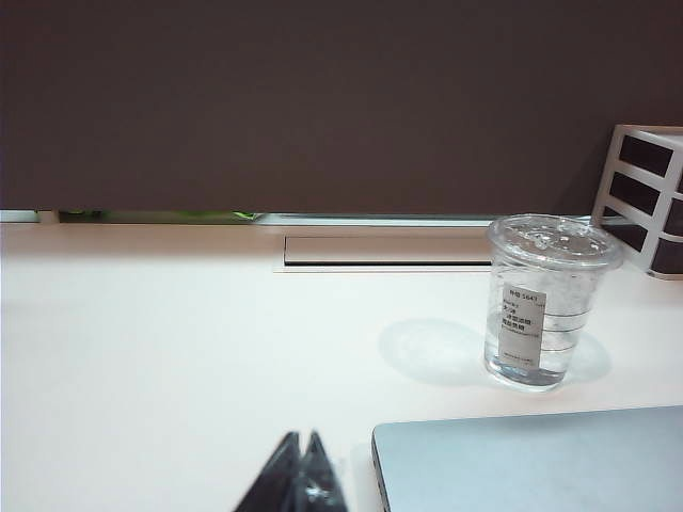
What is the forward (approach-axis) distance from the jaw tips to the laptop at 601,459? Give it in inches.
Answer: 5.4
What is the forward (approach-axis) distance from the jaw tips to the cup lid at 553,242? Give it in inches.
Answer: 9.9
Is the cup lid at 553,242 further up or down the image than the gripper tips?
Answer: up
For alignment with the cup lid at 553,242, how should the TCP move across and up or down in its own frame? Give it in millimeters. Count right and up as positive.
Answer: [154, -82]
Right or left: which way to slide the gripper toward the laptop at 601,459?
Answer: right
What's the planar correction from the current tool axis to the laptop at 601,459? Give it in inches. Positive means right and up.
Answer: [6.4, -6.8]
